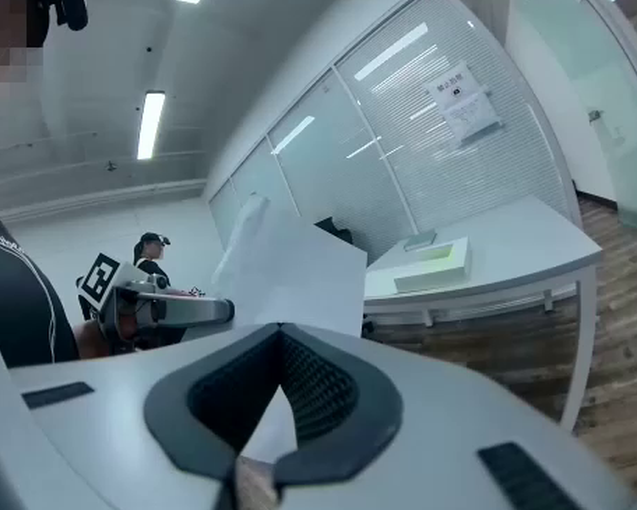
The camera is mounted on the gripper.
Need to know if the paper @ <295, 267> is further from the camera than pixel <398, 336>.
No.

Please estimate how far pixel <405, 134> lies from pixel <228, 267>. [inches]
Roughly 67.4in.

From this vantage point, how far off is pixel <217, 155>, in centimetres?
Roughly 319.0cm.

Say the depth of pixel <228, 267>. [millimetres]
Roughly 239mm.

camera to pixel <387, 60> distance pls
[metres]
Roughly 1.259m.

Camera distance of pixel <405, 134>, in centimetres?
Roughly 143.7cm.

